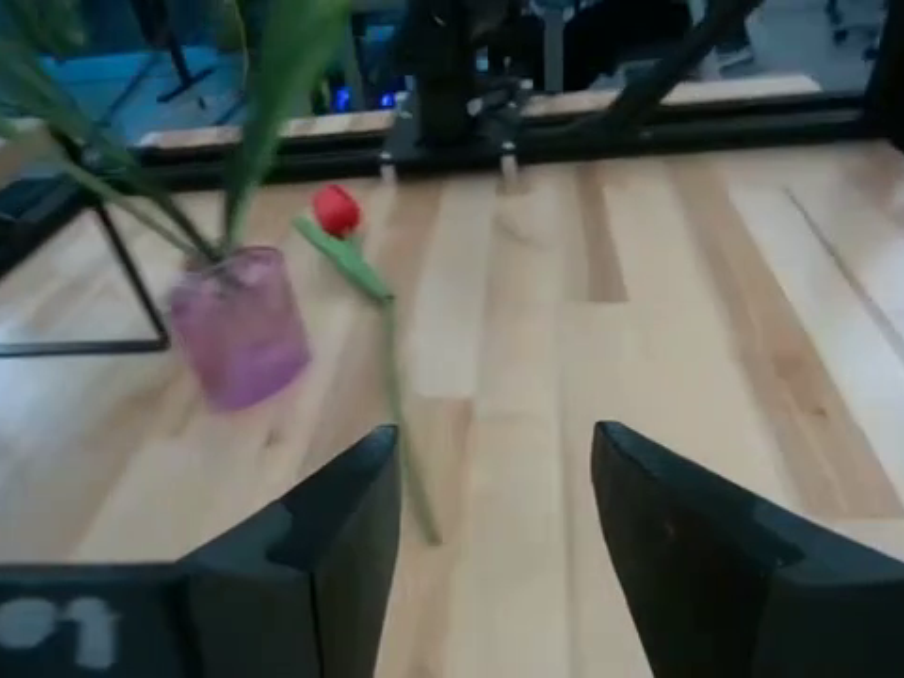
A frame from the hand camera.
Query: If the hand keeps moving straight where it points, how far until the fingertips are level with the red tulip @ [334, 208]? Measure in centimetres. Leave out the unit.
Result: 36.7
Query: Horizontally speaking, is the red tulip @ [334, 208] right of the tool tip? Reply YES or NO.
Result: NO.
